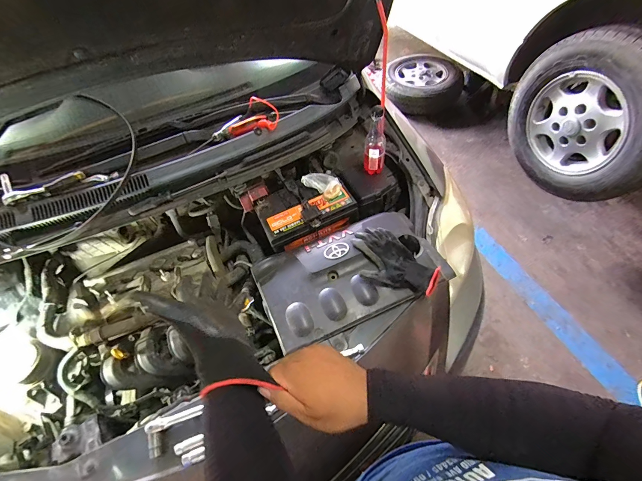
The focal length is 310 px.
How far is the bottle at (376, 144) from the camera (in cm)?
85.5
